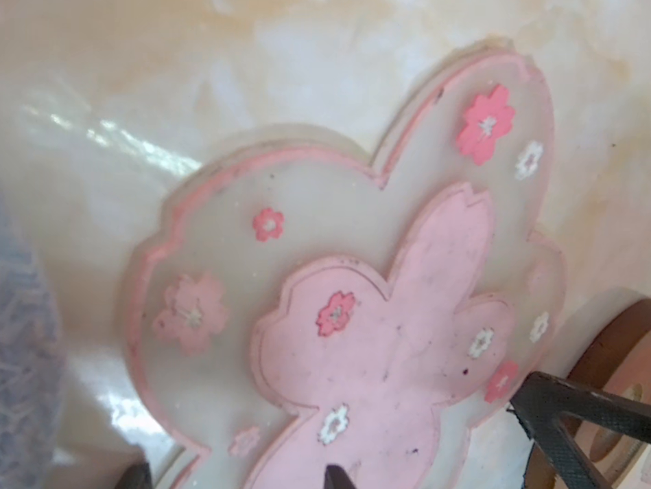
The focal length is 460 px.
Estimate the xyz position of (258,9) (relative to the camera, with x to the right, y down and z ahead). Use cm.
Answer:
(-1.1, -3.6, 7.4)

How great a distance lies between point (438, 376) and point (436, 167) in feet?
0.211

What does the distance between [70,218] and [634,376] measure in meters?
0.243

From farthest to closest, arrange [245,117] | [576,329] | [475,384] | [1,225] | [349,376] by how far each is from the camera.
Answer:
[576,329] > [475,384] > [349,376] > [245,117] > [1,225]

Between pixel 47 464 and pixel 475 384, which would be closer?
pixel 47 464

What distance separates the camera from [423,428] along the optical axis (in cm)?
15.6

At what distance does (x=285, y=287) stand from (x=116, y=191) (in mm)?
42

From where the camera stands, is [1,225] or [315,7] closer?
[1,225]

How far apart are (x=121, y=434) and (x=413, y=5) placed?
9.8 cm

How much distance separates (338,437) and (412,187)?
0.215 ft

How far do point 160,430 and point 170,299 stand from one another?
0.091 feet

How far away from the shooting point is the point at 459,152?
118 millimetres

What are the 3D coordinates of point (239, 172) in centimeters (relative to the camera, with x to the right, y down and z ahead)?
(-1.6, -1.2, 8.2)

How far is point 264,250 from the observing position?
0.091 meters

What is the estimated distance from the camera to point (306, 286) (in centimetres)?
10.2

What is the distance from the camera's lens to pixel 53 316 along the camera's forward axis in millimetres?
69

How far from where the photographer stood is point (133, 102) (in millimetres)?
66

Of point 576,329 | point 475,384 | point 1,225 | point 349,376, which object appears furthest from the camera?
point 576,329

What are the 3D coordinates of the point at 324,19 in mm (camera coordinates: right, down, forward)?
(-1, -38, 82)

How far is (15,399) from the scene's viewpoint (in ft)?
0.226

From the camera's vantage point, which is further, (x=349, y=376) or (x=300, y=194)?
(x=349, y=376)

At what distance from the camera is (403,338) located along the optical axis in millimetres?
131

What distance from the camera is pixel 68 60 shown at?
2.30 inches
